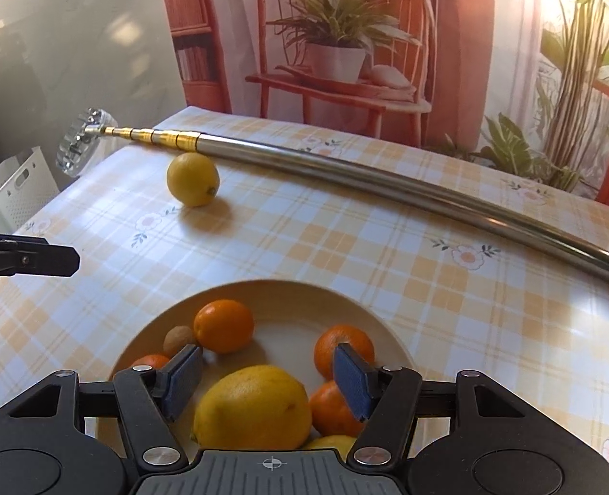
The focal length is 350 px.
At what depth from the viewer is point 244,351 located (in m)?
0.24

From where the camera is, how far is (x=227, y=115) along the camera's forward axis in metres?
0.59

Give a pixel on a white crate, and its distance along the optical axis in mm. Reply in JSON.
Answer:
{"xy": [14, 194], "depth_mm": 868}

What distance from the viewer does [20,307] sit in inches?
10.94

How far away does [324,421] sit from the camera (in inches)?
7.10

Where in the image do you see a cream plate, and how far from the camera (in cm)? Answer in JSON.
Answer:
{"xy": [285, 297], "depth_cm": 25.4}

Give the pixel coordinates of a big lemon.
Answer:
[253, 407]

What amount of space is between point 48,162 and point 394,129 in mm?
1297

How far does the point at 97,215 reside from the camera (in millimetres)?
382

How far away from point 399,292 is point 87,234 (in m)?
0.34

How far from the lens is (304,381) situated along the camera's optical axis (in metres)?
0.22

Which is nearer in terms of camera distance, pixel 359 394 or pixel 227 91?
pixel 359 394

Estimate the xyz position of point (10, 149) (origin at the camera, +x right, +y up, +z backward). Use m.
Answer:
(-1.206, 0.436, -1.086)

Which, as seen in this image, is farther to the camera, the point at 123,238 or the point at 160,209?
the point at 160,209

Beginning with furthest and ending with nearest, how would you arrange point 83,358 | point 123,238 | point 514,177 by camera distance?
1. point 514,177
2. point 123,238
3. point 83,358

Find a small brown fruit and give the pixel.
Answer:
(178, 338)

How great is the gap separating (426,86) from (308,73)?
0.908ft

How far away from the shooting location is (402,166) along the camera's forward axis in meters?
0.42

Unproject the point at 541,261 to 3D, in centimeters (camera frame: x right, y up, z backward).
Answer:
(23.3, -1.0, -29.5)

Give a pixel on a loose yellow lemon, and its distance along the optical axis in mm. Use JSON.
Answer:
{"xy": [192, 179], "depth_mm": 346}

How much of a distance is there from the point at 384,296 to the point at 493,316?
9.2cm

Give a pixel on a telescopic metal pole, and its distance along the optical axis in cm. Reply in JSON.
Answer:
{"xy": [378, 175], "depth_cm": 35.8}

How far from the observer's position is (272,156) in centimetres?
40.8
